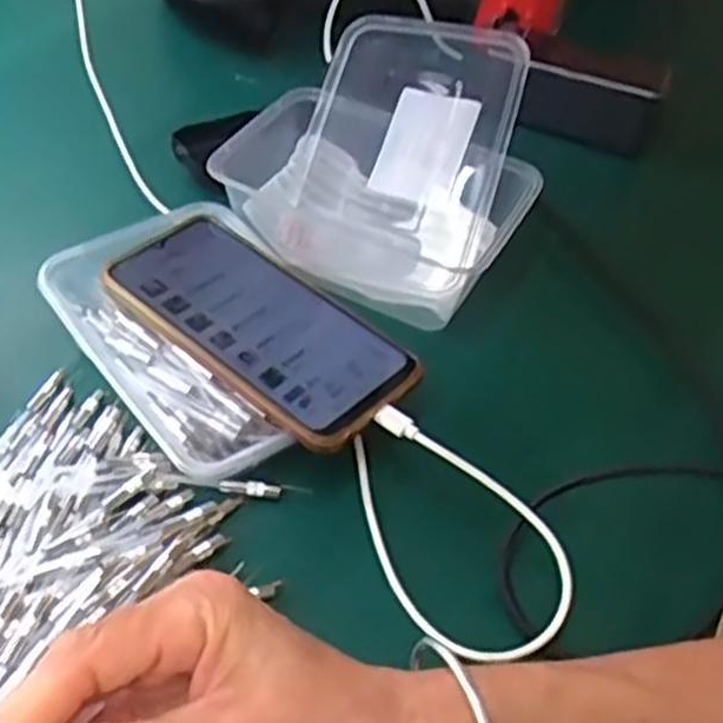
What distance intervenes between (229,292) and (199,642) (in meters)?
0.240

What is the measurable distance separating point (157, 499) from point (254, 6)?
0.443 metres

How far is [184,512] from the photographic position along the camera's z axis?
1.302 feet

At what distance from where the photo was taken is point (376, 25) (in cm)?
58.8

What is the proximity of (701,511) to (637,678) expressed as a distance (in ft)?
0.469

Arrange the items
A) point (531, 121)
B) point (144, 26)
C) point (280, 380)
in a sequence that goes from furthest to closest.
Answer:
point (144, 26), point (531, 121), point (280, 380)

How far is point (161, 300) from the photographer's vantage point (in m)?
0.454

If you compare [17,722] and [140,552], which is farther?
[140,552]

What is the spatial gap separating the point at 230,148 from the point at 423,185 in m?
0.120

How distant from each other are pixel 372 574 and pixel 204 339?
0.140 m

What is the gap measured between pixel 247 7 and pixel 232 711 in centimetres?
58.3

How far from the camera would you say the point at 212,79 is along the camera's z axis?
28.86 inches

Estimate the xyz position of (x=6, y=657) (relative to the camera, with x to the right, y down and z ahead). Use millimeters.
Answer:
(-138, 115, 337)

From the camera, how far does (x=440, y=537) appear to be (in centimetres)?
40.9

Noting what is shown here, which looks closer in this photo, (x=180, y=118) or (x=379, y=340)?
(x=379, y=340)

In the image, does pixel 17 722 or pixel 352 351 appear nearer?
pixel 17 722

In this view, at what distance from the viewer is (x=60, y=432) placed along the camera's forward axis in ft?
1.407

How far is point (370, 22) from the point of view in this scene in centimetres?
58.9

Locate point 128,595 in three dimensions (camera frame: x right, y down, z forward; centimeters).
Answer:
(-9.7, 9.7, 36.3)

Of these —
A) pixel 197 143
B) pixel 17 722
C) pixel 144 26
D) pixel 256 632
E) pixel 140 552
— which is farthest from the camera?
pixel 144 26

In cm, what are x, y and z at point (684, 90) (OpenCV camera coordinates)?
(37.9, -31.8, 106.6)

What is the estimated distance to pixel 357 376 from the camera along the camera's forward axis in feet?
1.395

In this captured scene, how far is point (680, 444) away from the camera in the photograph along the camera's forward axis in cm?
66.4
